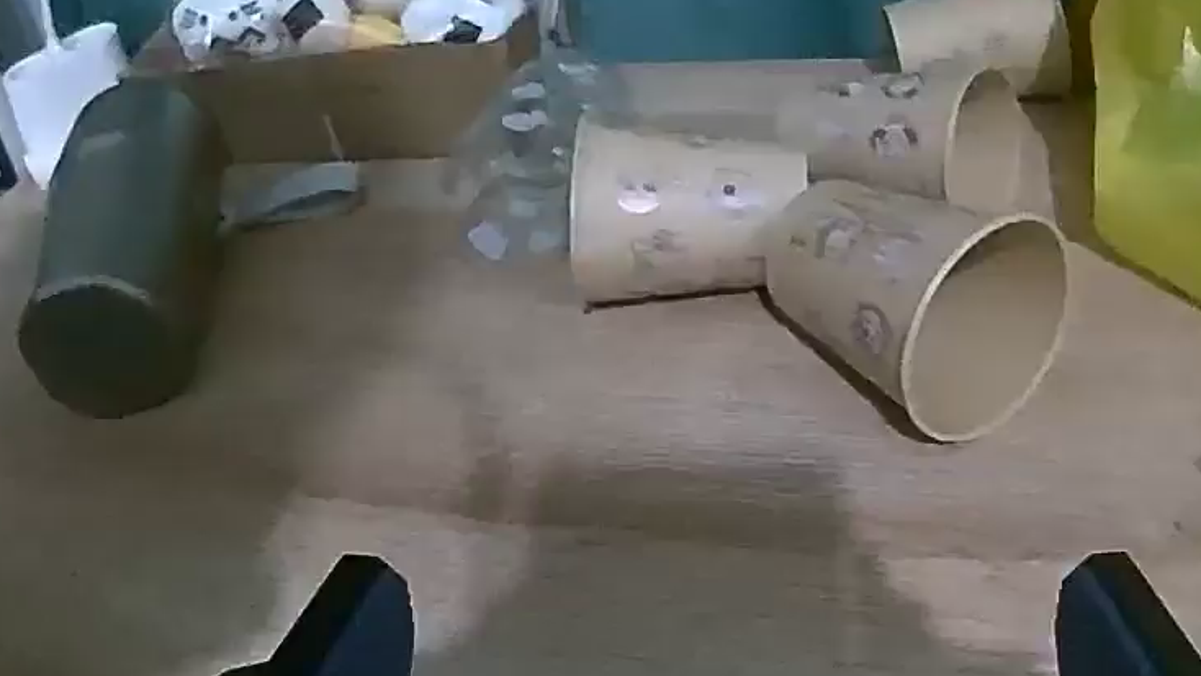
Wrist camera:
Wider than 13 cm? I mean the cup at 907,333. (Y/N)

N

Next: overall length of the cup at 907,333. Reply in plain English.

Around 9.9 cm, longest side.

The cup at 907,333 — depth? Reply in plain English.

Somewhere near 27.7 cm.

Quick one: depth of the dark cylinder at 115,318? Reply in plain English.

Maybe 32.8 cm.

